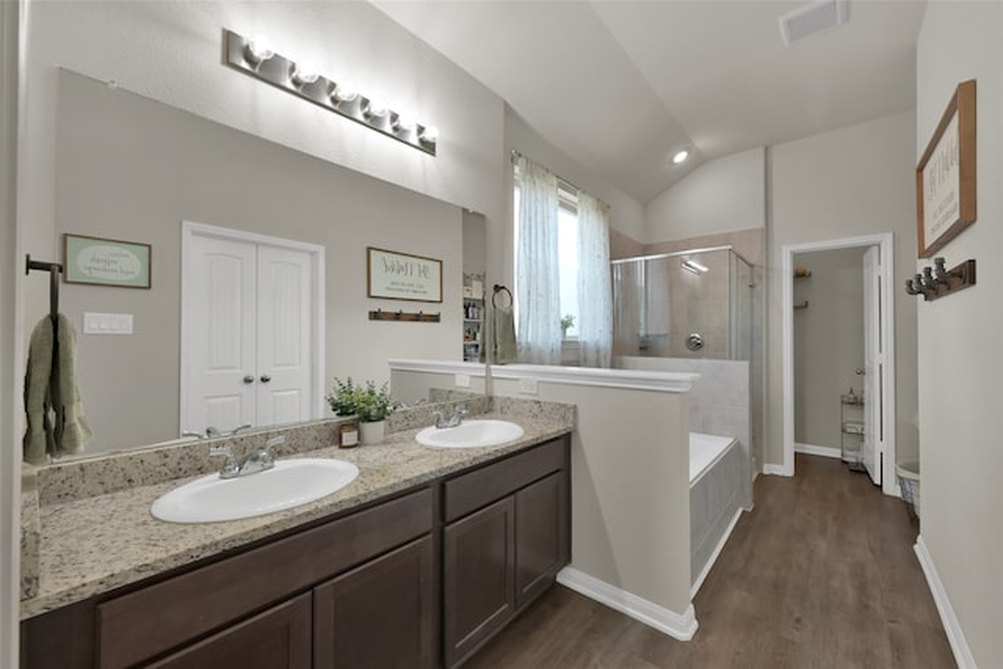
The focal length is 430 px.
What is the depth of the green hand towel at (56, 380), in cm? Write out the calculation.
Opposite edges: (48, 313), (48, 460)
Physical span ~ 31.2 cm
Span in the image = 460 - 313 = 147 px
Depth = focal length * physical span / span in the image = 430 * 31.2 / 147 = 91.3 cm
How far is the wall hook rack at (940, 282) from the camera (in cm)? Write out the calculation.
Opposite edges: (904, 289), (976, 264)
Physical span ~ 31.8 cm
Span in the image = sqrt((976 - 904)**2 + (289 - 264)**2) = 76 px
Depth = focal length * physical span / span in the image = 430 * 31.8 / 76 = 179.9 cm
